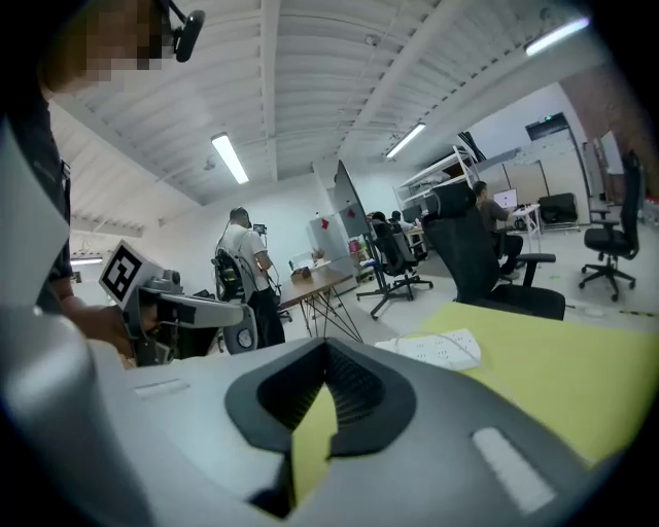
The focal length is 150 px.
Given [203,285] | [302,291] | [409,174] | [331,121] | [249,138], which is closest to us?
[302,291]

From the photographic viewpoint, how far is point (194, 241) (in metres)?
2.60

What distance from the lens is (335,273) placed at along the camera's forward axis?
1.48 metres

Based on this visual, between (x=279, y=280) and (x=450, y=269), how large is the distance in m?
2.93

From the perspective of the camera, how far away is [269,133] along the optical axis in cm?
165.8

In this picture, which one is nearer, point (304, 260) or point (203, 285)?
point (304, 260)

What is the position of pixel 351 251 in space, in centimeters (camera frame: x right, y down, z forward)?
(45.0, -16.4, 296.4)

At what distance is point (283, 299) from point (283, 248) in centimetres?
206.5

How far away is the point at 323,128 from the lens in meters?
2.14

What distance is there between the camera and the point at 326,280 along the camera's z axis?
1.32 meters

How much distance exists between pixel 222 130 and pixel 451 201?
8.256 ft

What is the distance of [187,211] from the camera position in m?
2.55

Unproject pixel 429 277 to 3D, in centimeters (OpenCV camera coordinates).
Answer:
(159.7, 27.2, 218.5)

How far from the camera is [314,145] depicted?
259.3 centimetres

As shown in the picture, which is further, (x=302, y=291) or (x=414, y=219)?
(x=414, y=219)

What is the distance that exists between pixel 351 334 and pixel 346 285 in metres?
1.38

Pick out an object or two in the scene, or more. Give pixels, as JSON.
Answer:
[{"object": "white ribbed ceiling", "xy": [310, 63]}]

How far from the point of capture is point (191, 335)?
0.15m
